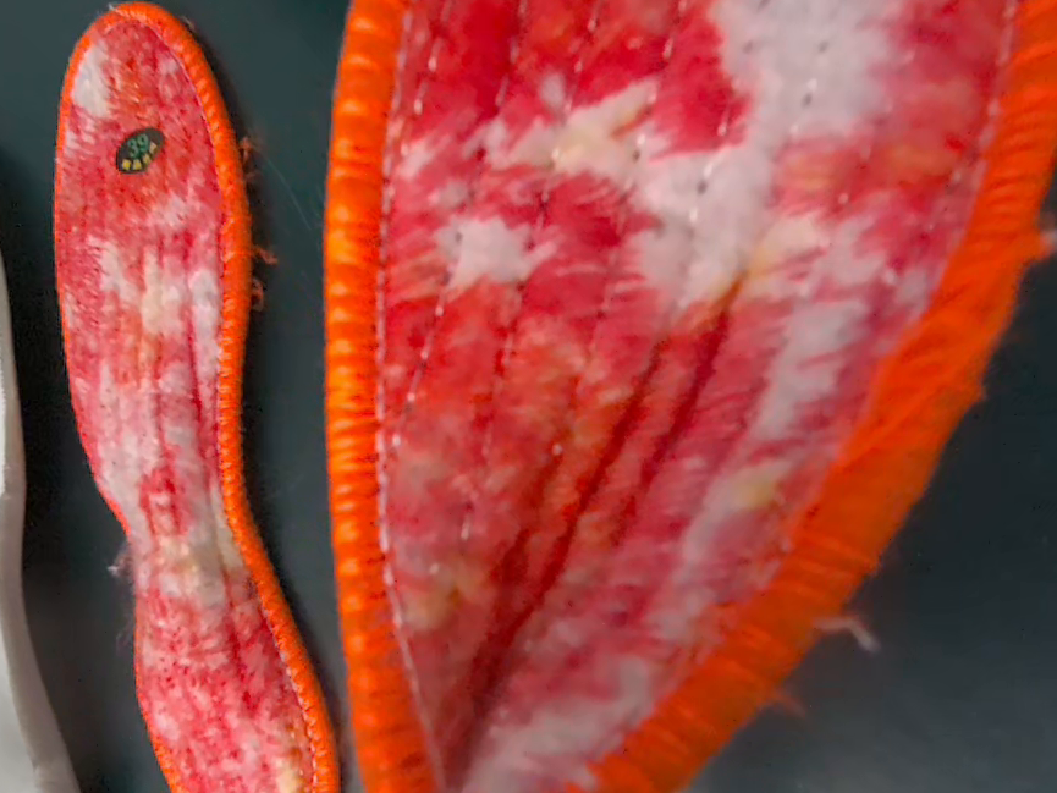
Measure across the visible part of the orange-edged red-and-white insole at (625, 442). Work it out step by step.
Actual size ≈ 6.5 cm
Edge pixels: (329, 421), (935, 465)
Apparent size = √((935 − 329)² + (465 − 421)²) = 608 px
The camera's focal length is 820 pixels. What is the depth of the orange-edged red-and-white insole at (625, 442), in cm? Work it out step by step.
Distance = focal length × actual size / apparent size = 820 × 6.5 / 608 = 8.8 cm
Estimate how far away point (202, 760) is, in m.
0.233
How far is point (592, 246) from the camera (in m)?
0.096
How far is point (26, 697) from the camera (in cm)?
24.9
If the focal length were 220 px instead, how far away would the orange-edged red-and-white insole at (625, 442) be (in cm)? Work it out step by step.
Distance = focal length × actual size / apparent size = 220 × 6.5 / 608 = 2.4 cm
